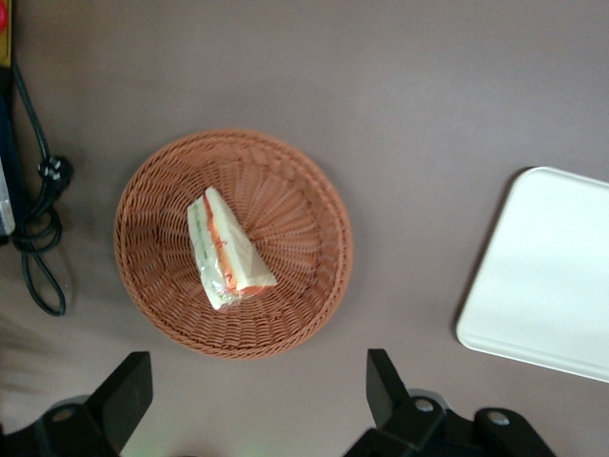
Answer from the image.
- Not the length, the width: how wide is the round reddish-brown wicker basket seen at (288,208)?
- 29.3 centimeters
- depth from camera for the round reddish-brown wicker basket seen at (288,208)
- 47.8 centimeters
